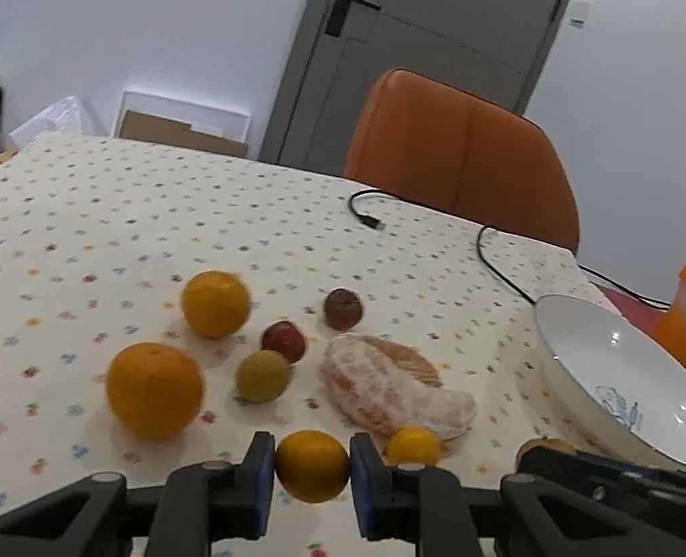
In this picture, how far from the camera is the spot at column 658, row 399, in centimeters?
Roughly 37.8 cm from the viewpoint.
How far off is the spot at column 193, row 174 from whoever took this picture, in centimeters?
47.8 cm, roughly.
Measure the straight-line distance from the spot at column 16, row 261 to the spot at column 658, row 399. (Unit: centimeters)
The distance is about 51.4 cm.
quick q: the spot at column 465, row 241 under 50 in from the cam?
yes
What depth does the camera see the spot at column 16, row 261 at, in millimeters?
264 mm.
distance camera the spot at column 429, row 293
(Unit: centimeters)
I'd estimate 40.8 cm.
